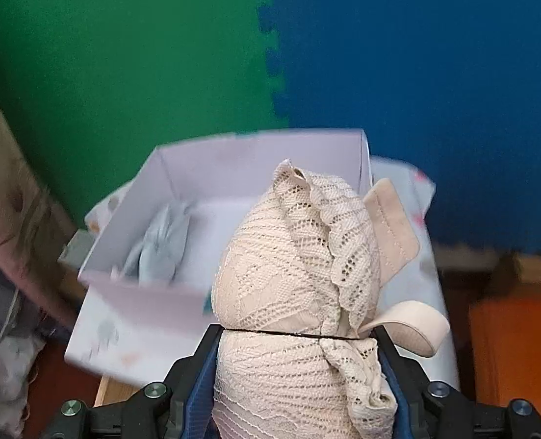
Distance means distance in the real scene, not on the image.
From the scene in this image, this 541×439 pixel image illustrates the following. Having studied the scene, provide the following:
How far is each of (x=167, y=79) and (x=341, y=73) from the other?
11.42 inches

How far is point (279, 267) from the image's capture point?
0.316 feet

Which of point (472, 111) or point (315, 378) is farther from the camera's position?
point (472, 111)

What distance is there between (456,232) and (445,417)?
0.587 meters

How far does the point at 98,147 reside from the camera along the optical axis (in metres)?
0.570

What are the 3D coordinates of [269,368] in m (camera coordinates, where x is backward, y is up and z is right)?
(-0.083, -0.045, -0.001)

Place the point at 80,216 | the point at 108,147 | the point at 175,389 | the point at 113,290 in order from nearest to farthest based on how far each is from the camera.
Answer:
1. the point at 175,389
2. the point at 113,290
3. the point at 108,147
4. the point at 80,216

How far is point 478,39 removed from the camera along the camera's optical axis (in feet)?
0.969

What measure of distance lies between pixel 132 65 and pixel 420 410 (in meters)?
0.586

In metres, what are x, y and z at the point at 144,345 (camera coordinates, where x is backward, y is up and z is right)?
(-0.294, -0.136, -0.144)

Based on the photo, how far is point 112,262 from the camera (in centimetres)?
31.2

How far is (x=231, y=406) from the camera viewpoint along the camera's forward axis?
0.275 ft

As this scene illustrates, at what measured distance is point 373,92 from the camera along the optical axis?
41.5 cm

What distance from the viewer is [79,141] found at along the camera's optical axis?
1.832 ft

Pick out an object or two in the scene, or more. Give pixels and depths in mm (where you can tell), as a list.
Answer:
- beige lace bra (297,313)
- white box (224,196): 434 mm

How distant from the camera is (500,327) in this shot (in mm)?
215

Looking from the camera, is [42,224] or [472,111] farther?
[42,224]

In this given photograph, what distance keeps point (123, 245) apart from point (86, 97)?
0.376 meters
